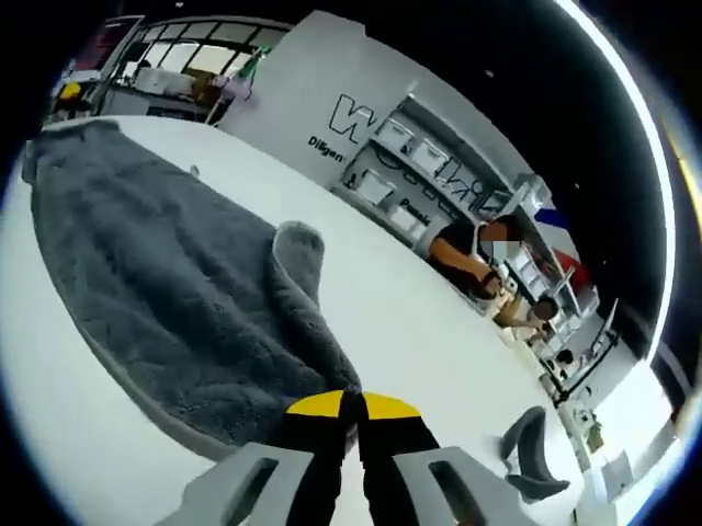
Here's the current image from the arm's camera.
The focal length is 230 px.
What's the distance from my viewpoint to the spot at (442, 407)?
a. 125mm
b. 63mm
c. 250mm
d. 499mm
c
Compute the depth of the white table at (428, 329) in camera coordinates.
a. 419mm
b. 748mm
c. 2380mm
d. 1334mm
a
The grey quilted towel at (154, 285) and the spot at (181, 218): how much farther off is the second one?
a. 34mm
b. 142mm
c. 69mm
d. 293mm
c
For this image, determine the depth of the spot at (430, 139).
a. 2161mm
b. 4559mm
a
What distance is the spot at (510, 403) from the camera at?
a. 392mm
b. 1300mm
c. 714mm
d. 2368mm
a
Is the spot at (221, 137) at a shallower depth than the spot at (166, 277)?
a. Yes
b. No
b
